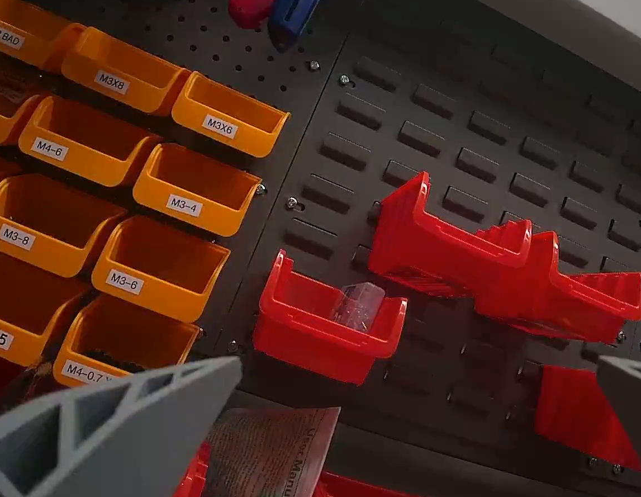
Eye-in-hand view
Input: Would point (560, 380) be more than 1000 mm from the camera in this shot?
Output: no
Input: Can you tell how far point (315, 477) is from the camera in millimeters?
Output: 398 mm
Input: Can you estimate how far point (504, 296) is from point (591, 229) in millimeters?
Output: 251 mm
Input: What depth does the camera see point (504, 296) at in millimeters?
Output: 449 mm
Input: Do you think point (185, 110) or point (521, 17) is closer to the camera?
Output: point (185, 110)
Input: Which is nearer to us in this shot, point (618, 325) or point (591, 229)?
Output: point (618, 325)
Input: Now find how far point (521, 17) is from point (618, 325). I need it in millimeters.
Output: 543 mm
